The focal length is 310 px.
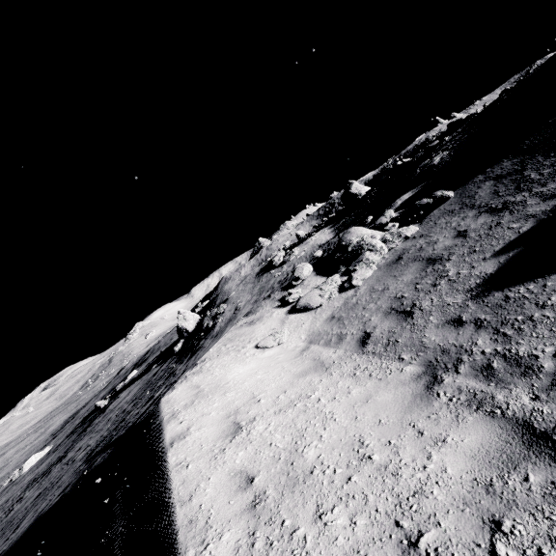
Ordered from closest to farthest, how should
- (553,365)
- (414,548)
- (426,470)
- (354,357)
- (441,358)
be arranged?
(414,548) < (426,470) < (553,365) < (441,358) < (354,357)

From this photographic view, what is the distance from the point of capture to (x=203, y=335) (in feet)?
114

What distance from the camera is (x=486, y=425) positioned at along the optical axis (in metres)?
3.18

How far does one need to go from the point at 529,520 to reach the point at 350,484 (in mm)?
1492

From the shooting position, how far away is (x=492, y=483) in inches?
99.2

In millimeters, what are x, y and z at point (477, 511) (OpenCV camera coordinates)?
(1553, 1822, 2344)

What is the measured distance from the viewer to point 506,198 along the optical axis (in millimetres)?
8316

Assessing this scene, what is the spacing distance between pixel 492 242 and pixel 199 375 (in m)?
7.75

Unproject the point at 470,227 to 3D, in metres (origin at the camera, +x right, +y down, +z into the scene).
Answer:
(5.11, -1.32, 8.23)

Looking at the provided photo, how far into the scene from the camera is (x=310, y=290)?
11721 mm

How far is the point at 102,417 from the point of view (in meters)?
38.8

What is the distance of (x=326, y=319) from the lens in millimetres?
9326

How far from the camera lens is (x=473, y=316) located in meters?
5.14

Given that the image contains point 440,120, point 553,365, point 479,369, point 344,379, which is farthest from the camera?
point 440,120

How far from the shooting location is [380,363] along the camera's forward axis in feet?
18.3

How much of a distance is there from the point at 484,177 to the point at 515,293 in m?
7.26

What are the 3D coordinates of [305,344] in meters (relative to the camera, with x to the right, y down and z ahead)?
(0.78, 1.89, 8.67)

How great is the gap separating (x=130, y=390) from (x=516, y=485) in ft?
154

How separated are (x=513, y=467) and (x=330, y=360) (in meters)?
4.21

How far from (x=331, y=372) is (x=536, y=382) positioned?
328cm

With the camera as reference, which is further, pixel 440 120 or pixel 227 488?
pixel 440 120

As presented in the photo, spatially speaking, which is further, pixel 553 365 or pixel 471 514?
pixel 553 365

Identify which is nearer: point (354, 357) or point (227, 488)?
point (227, 488)
